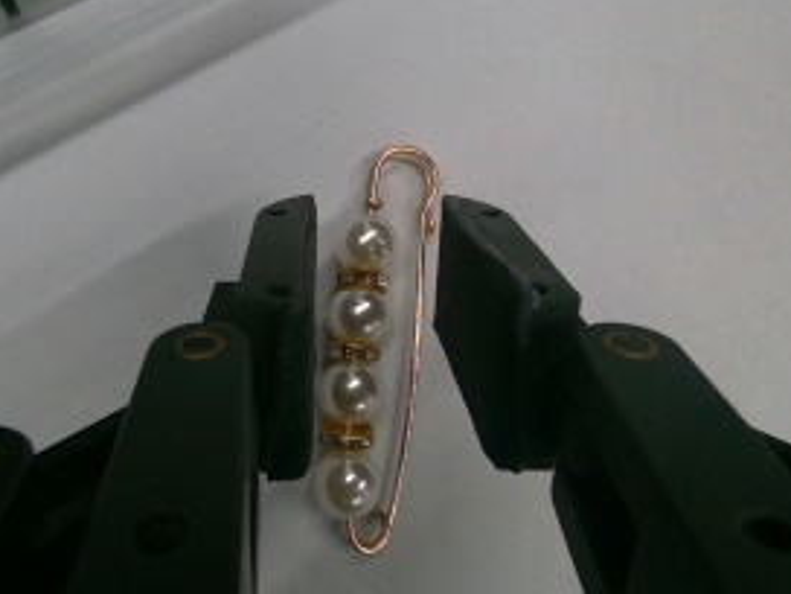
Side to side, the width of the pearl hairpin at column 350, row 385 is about 1.8 centimeters.
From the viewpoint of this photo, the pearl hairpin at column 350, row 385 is 11.4 centimeters away.
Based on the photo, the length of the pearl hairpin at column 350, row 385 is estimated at 7.5 centimeters.
